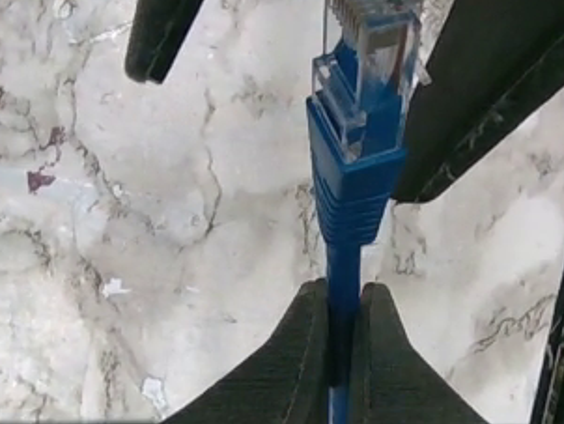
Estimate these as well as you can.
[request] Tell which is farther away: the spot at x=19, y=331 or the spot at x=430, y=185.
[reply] the spot at x=19, y=331
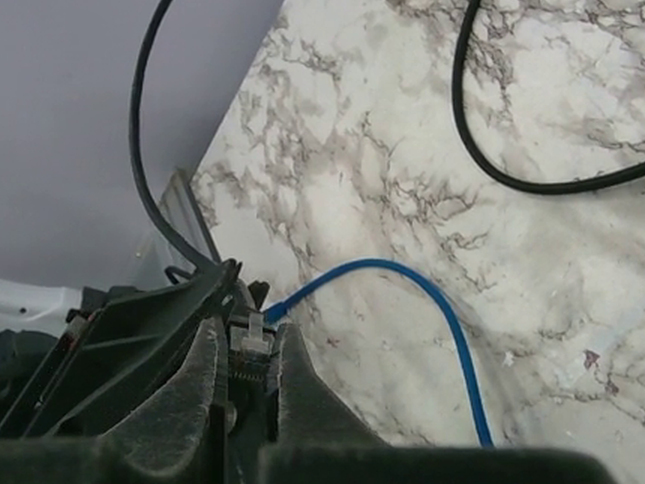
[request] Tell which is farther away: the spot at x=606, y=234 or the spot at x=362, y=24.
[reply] the spot at x=362, y=24
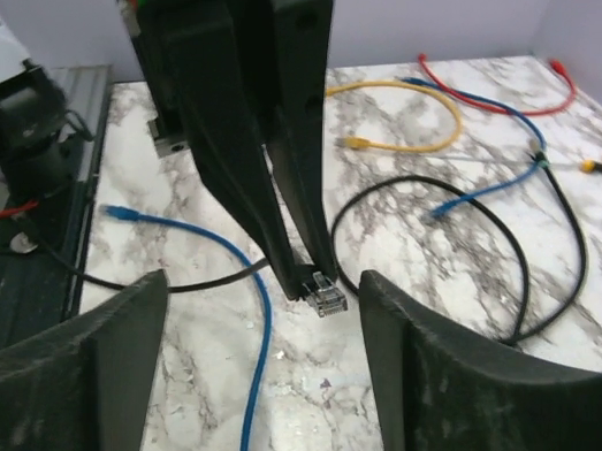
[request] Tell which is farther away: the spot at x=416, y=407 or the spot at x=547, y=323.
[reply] the spot at x=547, y=323
